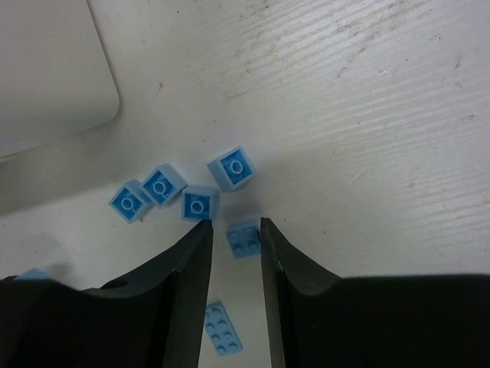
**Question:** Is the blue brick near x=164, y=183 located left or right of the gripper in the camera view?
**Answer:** Left.

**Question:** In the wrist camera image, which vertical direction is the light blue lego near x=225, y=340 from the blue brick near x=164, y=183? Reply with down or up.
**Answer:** Down.

